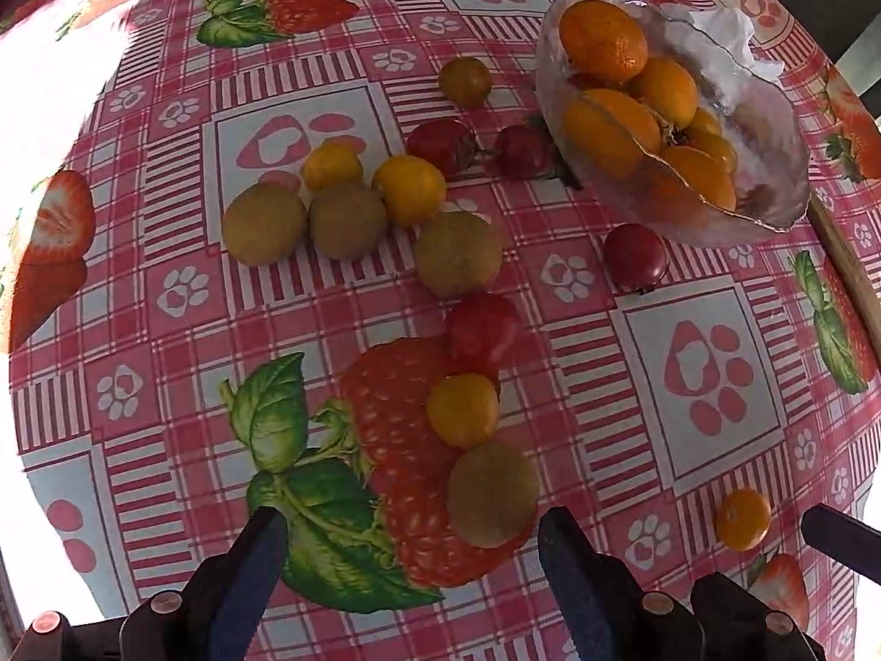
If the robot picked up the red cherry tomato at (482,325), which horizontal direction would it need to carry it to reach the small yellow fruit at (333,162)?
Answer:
left
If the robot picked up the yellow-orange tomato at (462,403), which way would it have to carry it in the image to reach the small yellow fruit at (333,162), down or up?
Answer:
up
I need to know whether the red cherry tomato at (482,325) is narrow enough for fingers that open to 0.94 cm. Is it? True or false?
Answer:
false
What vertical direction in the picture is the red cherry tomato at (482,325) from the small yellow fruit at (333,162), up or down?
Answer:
down
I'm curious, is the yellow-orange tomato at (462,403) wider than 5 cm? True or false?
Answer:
false
